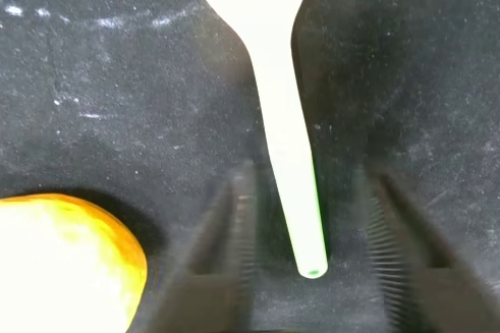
measured depth of the handle at x=284, y=126:
4 inches
